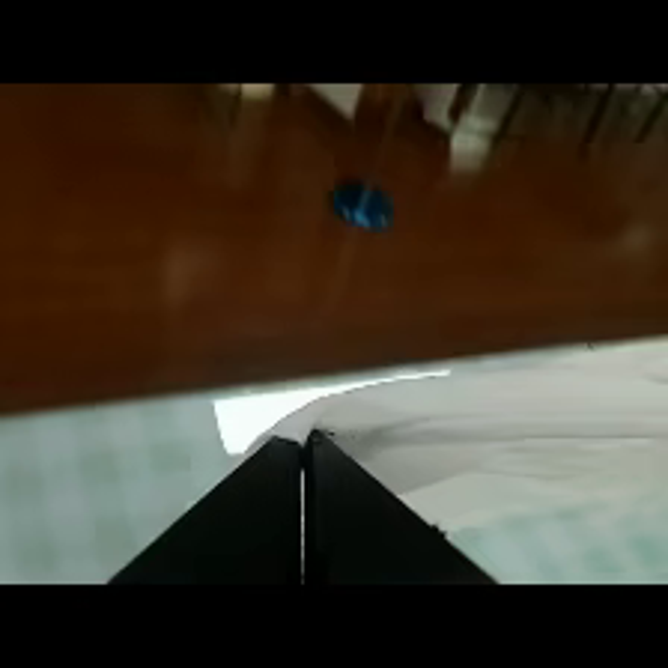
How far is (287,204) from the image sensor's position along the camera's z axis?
100.7cm

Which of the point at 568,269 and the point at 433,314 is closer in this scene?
the point at 433,314

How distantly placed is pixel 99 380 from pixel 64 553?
0.572ft

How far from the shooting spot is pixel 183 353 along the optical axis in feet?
2.576

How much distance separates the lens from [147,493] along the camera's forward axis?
74.9 centimetres

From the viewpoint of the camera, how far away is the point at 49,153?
93.1cm

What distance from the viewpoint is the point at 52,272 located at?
30.95 inches

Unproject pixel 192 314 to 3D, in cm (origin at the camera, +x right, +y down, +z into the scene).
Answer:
(-13.6, -3.5, 81.9)

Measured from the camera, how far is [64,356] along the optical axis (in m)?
0.734

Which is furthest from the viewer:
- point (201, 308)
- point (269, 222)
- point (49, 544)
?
point (269, 222)

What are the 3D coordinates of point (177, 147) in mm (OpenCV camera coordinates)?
(-190, -282, 1018)

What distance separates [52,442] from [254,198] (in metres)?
0.436

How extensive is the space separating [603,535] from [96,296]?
2.190 feet

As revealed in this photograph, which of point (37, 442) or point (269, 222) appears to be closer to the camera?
point (37, 442)

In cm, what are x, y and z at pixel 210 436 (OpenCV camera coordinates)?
(-11.4, 10.4, 81.2)

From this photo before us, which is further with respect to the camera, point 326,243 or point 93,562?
point 326,243

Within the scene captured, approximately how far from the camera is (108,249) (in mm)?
837

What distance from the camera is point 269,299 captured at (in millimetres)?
867

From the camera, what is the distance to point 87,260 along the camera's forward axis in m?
0.813

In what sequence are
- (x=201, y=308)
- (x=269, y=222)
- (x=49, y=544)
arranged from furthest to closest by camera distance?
(x=269, y=222), (x=201, y=308), (x=49, y=544)

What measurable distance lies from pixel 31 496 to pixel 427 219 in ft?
2.239

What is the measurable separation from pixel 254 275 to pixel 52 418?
0.290 metres

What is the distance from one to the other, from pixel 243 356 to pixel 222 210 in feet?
0.804
